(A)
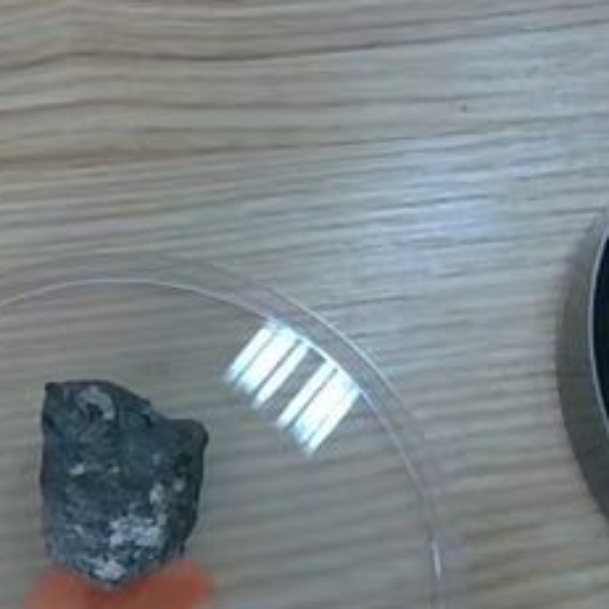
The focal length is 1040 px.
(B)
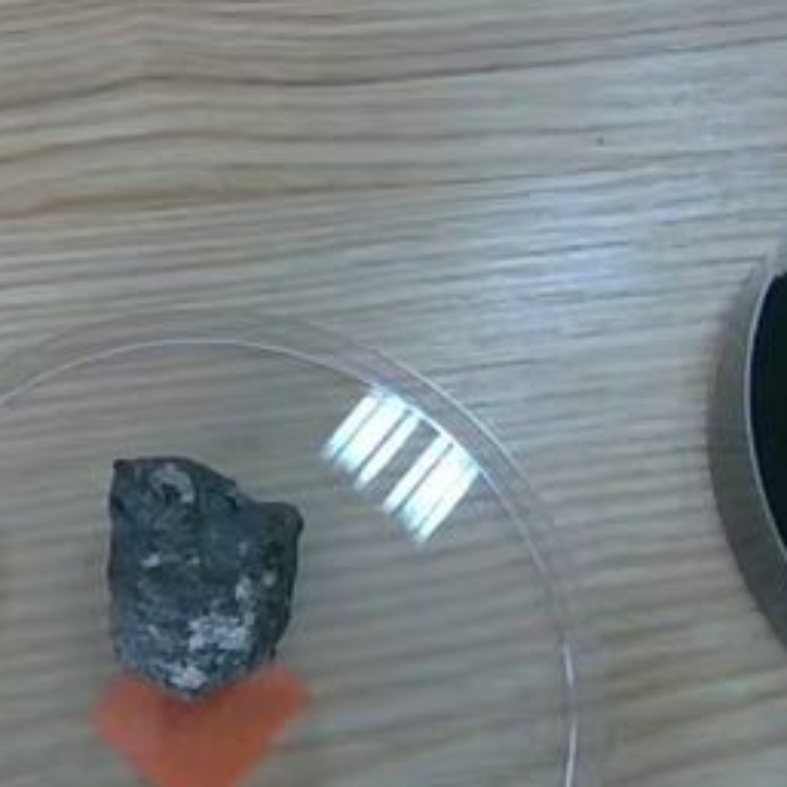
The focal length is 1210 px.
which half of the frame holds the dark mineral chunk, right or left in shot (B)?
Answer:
Left
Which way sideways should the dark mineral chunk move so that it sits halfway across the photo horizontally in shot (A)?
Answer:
Right
